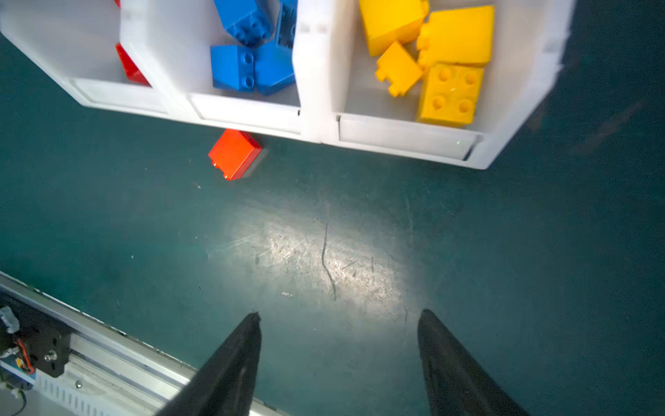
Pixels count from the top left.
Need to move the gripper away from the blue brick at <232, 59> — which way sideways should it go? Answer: right
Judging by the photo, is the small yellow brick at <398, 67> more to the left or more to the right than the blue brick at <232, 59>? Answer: right
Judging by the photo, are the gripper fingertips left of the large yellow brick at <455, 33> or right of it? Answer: left
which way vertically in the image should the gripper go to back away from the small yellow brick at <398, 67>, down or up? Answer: down
